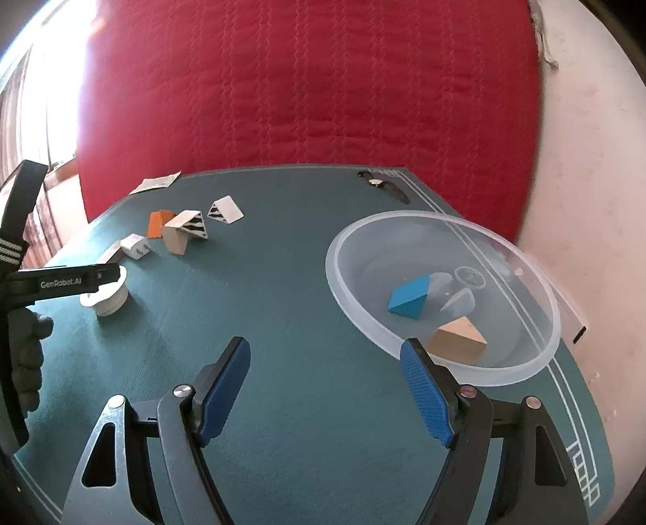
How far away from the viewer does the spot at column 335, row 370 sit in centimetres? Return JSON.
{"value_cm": 15}
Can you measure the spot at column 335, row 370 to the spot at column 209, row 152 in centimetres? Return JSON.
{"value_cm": 67}
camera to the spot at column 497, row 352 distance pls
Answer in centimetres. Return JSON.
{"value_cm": 16}
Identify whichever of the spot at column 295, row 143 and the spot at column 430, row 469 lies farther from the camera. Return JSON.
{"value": "spot at column 295, row 143"}
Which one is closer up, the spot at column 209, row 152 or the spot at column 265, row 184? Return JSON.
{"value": "spot at column 265, row 184"}
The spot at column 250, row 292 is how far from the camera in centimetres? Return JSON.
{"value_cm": 21}
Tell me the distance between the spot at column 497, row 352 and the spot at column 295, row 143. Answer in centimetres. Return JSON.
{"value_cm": 62}
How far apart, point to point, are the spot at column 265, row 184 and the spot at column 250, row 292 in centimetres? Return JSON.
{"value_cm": 33}
